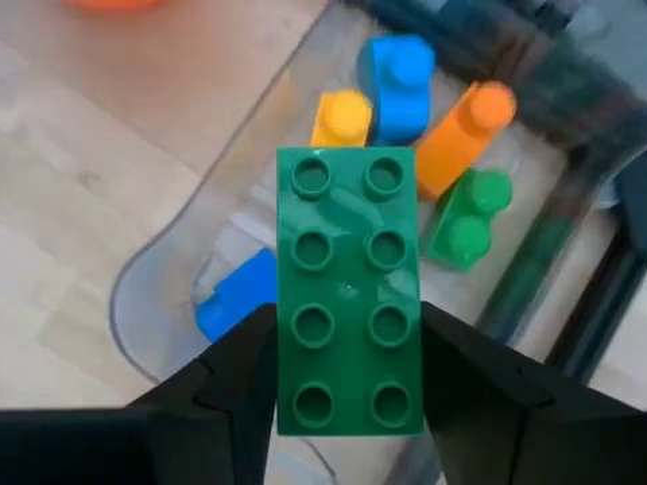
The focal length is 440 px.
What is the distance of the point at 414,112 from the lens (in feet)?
0.829

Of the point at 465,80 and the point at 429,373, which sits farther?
the point at 465,80

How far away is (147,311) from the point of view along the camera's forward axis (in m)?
0.263

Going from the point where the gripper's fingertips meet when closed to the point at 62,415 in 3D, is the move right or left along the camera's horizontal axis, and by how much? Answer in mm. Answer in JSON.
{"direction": "left", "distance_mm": 25}

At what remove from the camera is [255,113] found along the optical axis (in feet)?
0.936

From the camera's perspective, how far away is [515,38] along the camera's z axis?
10.01 inches

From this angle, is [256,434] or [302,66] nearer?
[256,434]

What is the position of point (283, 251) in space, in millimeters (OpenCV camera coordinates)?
(-9, 2, 97)

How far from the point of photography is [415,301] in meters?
0.096

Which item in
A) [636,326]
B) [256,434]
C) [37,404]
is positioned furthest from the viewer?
[636,326]

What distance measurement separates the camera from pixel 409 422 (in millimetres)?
92

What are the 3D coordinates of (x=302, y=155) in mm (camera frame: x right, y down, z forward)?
(-5, -20, 98)

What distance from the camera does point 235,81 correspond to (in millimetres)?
285

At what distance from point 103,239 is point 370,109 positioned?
7.02 inches

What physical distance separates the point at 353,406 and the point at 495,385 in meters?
0.035

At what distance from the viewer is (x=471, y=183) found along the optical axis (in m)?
0.261

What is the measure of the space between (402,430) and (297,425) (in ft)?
0.072

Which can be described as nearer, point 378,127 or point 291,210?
point 291,210

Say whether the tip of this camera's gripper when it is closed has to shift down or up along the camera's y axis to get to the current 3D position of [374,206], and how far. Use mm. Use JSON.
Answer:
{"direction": "up", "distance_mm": 27}

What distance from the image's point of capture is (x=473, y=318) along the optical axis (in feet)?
0.975

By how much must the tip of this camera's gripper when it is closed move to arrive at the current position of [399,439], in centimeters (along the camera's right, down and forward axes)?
(4.4, 10.8, 17.2)

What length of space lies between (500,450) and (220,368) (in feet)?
0.144

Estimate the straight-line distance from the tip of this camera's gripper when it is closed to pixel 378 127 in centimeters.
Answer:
17.1

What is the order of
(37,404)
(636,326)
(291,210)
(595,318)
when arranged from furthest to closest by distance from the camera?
(636,326) → (595,318) → (37,404) → (291,210)

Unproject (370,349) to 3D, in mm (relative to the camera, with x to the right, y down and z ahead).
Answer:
(10, 23, 94)

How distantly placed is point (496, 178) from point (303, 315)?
0.206m

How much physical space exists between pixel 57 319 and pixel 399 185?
24.6 centimetres
